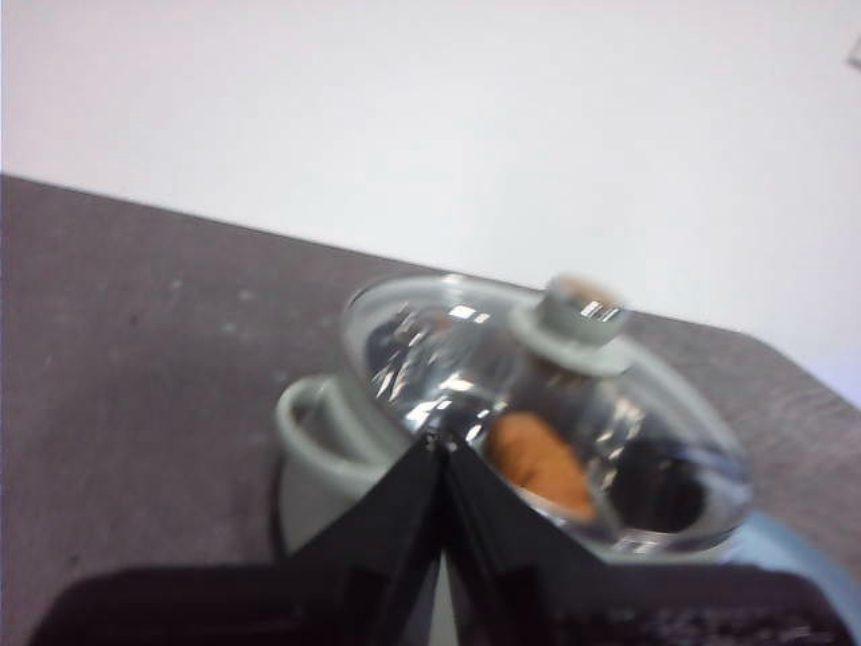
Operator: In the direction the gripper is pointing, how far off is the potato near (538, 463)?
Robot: 16.9 centimeters
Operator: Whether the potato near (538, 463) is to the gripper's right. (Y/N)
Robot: Y
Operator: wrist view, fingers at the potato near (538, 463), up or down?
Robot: down
